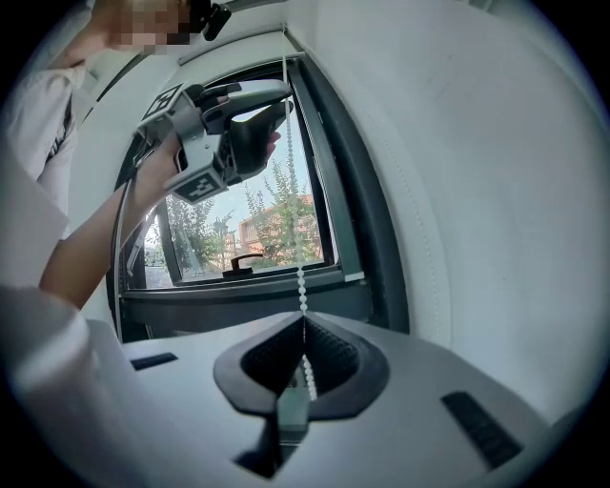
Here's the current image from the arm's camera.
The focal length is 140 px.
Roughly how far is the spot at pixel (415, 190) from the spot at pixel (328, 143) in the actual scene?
about 20.2 cm
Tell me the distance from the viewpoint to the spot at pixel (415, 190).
about 13.5 cm
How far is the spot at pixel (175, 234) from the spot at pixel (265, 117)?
about 63.8 cm
